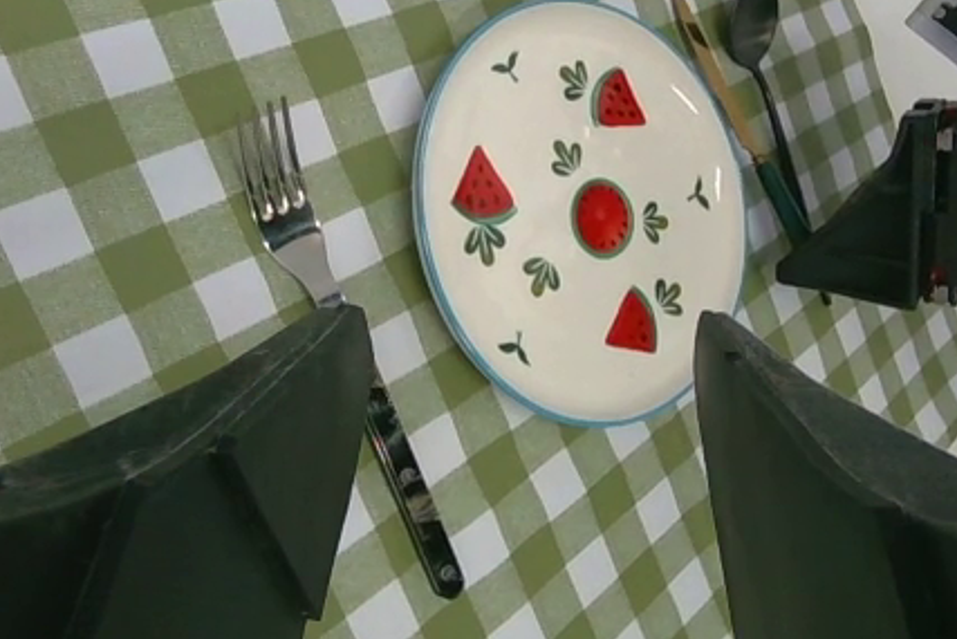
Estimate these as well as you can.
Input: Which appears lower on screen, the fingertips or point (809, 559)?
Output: point (809, 559)
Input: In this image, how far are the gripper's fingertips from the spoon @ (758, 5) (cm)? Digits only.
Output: 42.2
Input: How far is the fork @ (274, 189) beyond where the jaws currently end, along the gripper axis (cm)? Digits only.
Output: 14.3
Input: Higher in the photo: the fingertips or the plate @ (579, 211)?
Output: the plate @ (579, 211)
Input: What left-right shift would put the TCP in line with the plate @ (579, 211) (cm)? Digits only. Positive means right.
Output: 1.3
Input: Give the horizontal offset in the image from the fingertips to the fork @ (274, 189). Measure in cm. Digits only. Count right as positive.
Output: -10.7
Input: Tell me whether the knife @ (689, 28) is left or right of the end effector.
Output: right
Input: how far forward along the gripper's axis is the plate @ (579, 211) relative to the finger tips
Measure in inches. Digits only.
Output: 7.6
